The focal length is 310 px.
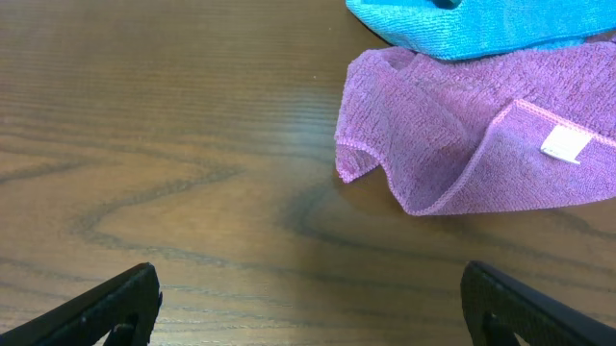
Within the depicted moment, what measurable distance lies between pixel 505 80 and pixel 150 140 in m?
0.263

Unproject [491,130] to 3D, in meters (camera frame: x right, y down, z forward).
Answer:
(0.131, -0.029, 0.218)

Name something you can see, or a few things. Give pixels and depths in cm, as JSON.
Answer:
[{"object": "white tag", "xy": [565, 143], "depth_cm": 21.1}]

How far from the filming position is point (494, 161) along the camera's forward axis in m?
0.200

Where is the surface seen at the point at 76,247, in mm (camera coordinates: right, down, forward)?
(-150, 50, 202)

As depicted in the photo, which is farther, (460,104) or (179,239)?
(460,104)

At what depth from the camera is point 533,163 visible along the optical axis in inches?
8.03

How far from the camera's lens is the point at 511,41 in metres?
0.214

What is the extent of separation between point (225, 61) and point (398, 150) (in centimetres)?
16.1

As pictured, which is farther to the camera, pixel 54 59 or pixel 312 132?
pixel 54 59

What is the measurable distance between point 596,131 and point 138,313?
30.0 cm

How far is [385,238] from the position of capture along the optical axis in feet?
0.672

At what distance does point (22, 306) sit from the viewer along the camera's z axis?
0.619 feet

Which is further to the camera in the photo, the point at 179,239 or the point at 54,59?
the point at 54,59

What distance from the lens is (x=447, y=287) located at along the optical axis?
0.634ft

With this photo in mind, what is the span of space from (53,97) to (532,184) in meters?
0.358

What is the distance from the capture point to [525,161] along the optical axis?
0.203m

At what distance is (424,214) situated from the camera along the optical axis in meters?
0.211
